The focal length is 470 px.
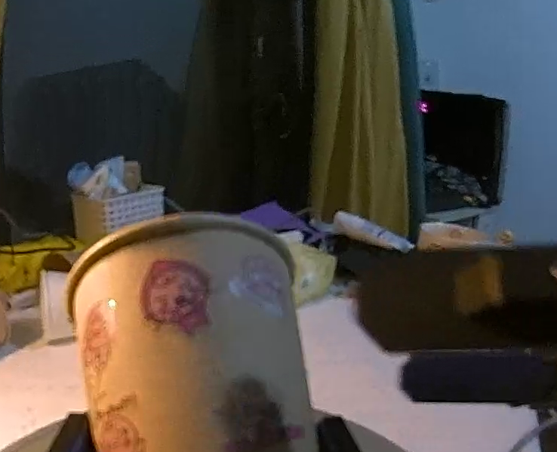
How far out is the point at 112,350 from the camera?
9.8 cm

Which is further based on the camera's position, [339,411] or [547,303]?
[339,411]

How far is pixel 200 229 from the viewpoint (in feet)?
0.363

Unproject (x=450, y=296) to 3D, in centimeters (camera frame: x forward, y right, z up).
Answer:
(8.0, 3.2, -1.2)

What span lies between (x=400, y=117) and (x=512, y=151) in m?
1.079

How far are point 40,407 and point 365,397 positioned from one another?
26.2 cm

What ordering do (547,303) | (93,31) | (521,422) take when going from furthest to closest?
(93,31), (521,422), (547,303)

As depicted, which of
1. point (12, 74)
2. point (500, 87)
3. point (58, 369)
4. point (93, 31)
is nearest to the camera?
point (58, 369)

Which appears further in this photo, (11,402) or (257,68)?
(257,68)

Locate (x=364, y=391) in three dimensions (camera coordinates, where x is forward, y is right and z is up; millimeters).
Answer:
(365, 75, -134)

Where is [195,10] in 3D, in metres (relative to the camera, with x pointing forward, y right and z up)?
(1.145, -0.196, 0.591)

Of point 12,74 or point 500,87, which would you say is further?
point 500,87

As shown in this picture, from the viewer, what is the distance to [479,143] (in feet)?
5.982

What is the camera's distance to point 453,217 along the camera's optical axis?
153.0cm

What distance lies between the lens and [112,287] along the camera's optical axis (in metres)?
0.105

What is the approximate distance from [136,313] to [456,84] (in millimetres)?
2268

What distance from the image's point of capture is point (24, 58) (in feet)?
2.214

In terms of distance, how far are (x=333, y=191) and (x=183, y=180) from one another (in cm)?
40.0

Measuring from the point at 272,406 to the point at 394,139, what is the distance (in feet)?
4.094

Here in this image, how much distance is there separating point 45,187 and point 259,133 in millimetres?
617

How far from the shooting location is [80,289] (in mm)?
109

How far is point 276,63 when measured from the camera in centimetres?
121.3

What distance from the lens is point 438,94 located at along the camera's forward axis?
6.253 ft
